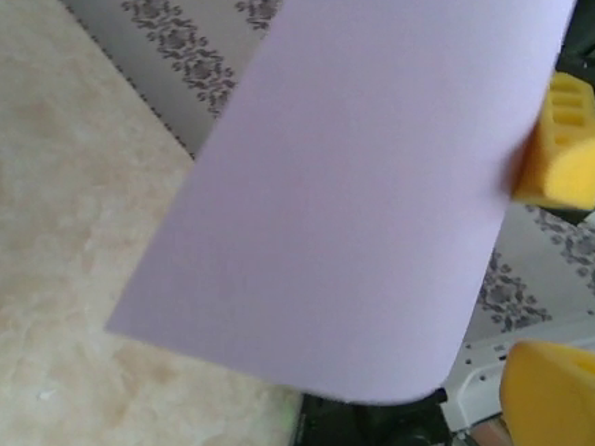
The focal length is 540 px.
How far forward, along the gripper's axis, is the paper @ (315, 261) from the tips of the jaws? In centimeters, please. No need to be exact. 7 centimeters
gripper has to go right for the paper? Yes
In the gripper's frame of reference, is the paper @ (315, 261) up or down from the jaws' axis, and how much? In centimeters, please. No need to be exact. 3 centimeters down
